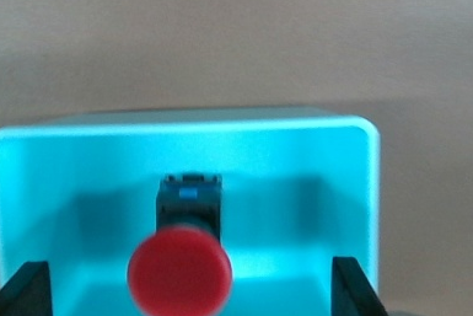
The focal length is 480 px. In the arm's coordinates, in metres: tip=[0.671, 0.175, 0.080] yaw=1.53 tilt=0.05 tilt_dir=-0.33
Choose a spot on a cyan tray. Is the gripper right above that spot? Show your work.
Cyan tray: pixel (184, 142)
Going straight down, the gripper lands at: (194, 265)
Offset right in the picture ≈ -0.010 m
Offset up in the picture ≈ 0.025 m
Picture right, in the arm's axes = (cos(yaw), sin(yaw)) = (cos(1.53), sin(1.53)) = (0.041, 0.999)
Picture up, in the arm's axes = (-sin(yaw), cos(yaw)) = (-0.999, 0.041)
Move = offset right × picture right + offset up × picture up = -0.010 × (0.041, 0.999) + 0.025 × (-0.999, 0.041) = (-0.025, -0.009) m
New position = tip + move = (0.671, 0.175) + (-0.025, -0.009) = (0.646, 0.166) m
Length of the move = √((-0.025)² + (-0.009)²) = 0.027 m
Lined up (within 0.02 m)? 0.027 ≥ 0.02, so no
